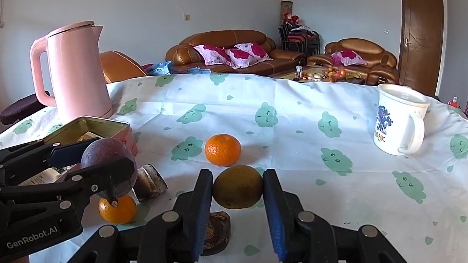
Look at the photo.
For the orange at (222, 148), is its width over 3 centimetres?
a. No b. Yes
b.
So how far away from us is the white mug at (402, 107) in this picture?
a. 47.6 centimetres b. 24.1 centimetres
b.
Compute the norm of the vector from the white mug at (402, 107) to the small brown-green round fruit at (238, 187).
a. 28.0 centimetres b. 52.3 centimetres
a.
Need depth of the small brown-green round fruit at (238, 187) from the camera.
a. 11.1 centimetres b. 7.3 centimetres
a.
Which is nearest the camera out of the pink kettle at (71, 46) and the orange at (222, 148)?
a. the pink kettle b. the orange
b.
